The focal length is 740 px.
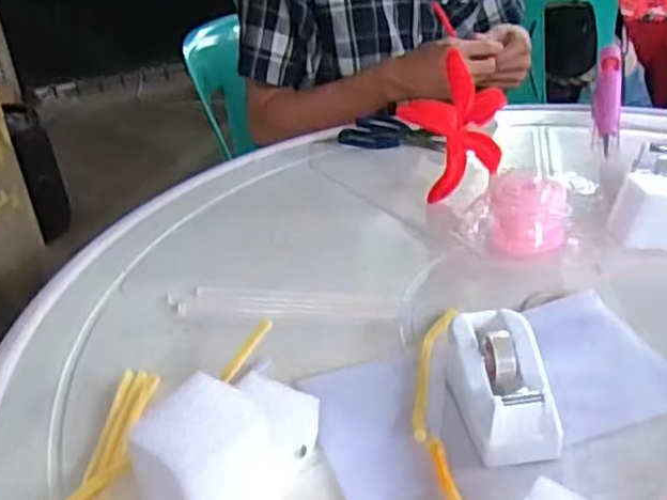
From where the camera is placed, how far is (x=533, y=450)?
434 mm

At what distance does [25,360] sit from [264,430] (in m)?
0.26

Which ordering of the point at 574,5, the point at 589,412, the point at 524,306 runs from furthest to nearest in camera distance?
the point at 574,5
the point at 524,306
the point at 589,412

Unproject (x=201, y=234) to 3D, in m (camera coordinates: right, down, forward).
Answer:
(-0.125, -0.015, 0.698)

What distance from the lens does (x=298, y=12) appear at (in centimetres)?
98.2

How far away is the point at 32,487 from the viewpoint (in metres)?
0.45

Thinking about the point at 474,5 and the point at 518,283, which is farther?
the point at 474,5

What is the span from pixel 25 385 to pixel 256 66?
596 mm

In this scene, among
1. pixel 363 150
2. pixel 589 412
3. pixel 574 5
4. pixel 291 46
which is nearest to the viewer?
pixel 589 412

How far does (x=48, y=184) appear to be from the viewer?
6.507ft

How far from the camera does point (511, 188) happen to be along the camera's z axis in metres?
0.63

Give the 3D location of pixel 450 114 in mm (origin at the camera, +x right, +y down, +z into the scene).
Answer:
(110, -127, 692)

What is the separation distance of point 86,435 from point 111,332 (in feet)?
0.35

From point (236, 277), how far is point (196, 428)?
277 millimetres

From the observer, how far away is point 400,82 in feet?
3.15

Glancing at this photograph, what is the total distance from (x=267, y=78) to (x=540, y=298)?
0.57 metres

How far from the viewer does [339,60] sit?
1.02 m

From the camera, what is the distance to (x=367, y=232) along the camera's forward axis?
68.5 centimetres

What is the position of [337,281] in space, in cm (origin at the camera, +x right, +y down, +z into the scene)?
(0.3, 2.7, 62.9)

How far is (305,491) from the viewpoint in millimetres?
432

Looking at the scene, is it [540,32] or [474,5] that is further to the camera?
[540,32]

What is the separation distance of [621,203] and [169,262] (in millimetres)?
387

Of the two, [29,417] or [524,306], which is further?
[524,306]
